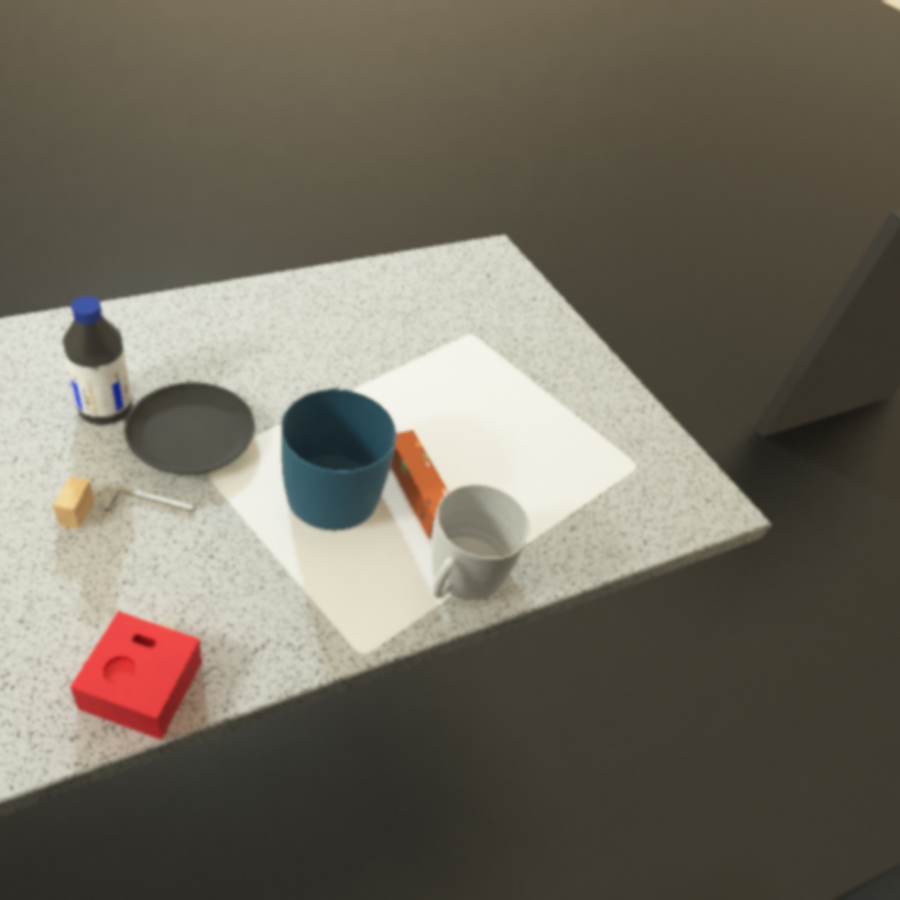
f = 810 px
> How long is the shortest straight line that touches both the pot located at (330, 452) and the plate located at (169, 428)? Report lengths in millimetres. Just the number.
52
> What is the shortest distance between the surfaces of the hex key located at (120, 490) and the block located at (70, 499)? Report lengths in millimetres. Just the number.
13
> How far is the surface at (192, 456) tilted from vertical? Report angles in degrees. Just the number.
90
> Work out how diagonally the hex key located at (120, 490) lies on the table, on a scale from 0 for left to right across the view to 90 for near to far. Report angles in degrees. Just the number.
11
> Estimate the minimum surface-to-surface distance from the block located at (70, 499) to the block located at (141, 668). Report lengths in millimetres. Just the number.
136
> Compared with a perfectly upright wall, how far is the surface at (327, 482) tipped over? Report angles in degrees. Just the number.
1
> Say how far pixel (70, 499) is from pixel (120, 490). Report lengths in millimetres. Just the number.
62
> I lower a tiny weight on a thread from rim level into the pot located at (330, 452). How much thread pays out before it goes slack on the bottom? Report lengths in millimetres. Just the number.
97
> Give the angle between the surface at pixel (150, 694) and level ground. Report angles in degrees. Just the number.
0
